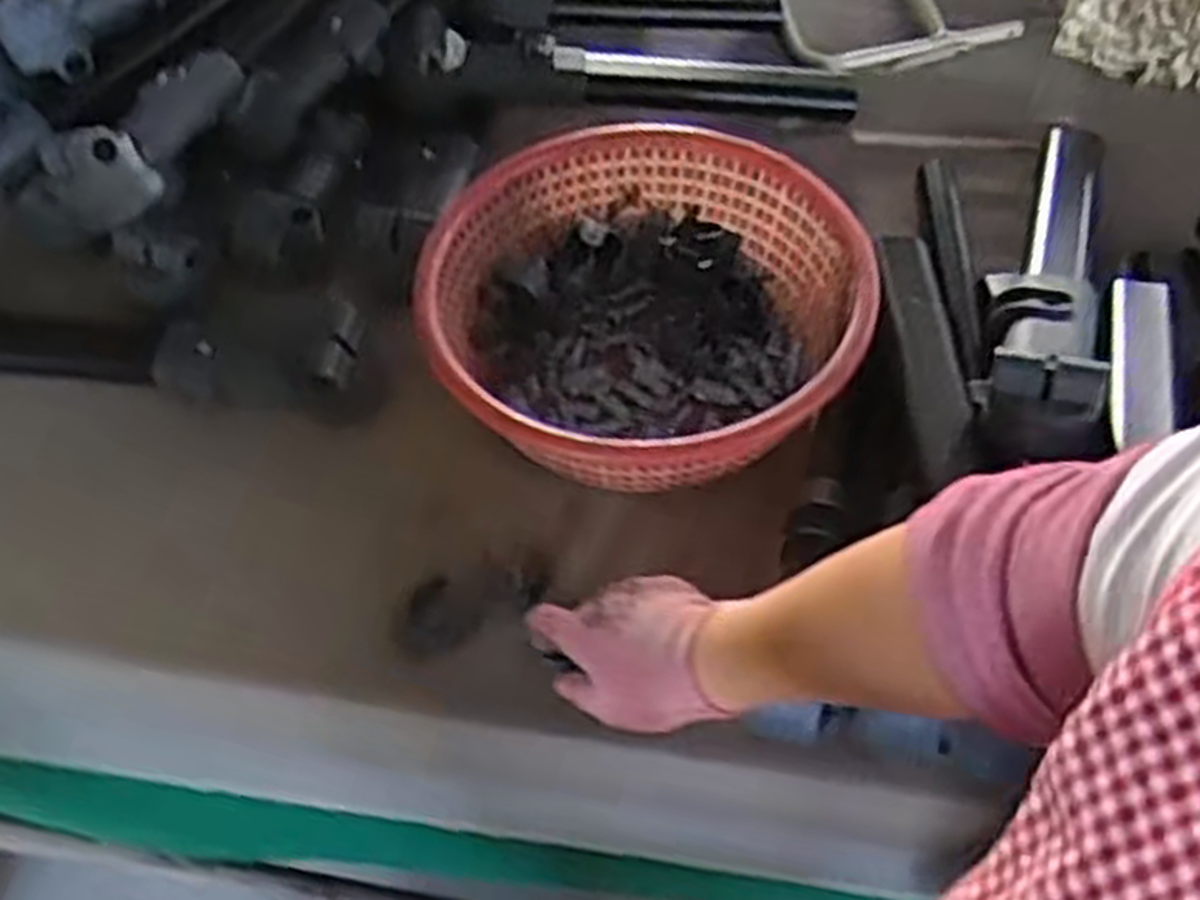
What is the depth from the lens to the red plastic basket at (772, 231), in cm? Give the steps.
Opposite edges: (413, 307), (879, 307)
Physical span parallel to the image plane ~ 32.7 cm
Span in the image = 879 - 413 = 466 px
Focal length ~ 1210 px
Distance = focal length * physical span / span in the image = 1210 * 32.7 / 466 = 84.9 cm
